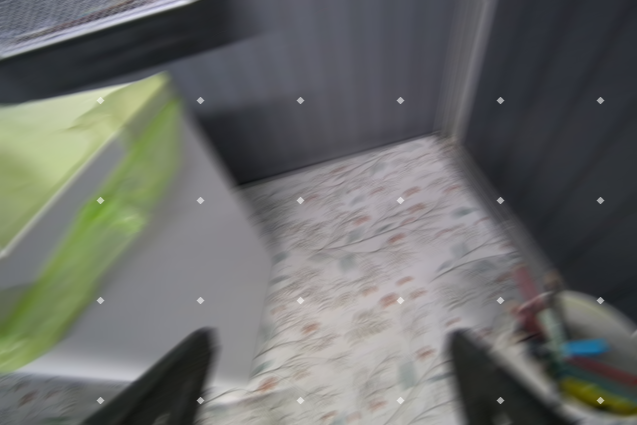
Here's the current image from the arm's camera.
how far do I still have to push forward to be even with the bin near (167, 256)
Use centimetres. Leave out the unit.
10.7
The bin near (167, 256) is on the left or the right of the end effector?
left
